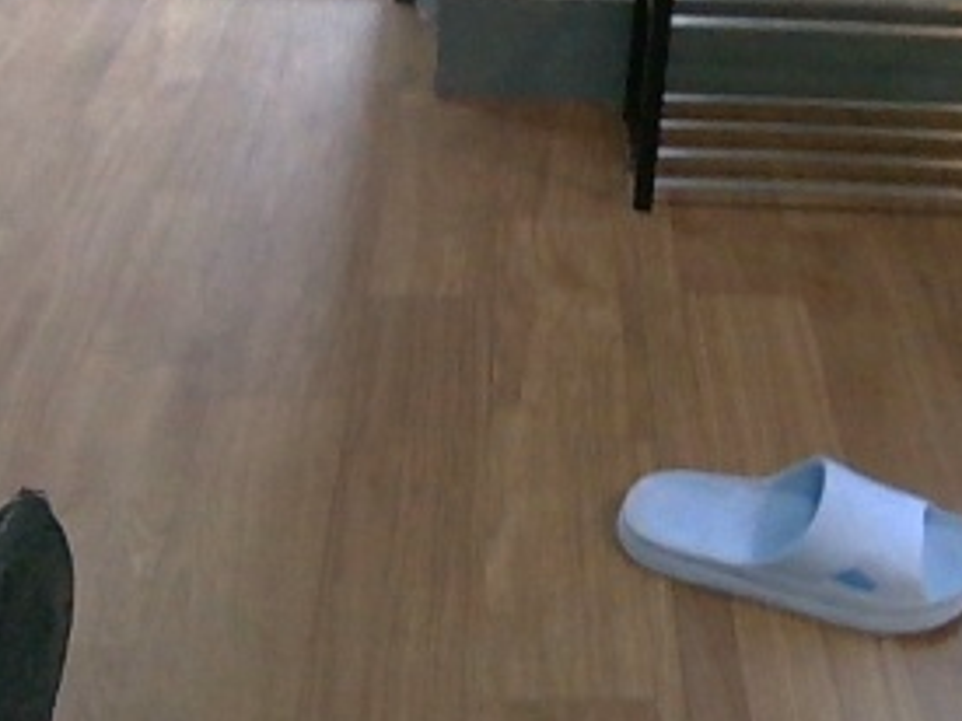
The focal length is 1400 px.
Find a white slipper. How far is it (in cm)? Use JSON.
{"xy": [823, 544], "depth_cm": 82.6}
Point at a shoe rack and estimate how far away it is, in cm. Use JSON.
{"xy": [729, 141], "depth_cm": 134.8}
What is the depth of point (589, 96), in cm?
143.3
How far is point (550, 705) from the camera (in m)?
0.782
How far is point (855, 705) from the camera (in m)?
0.782
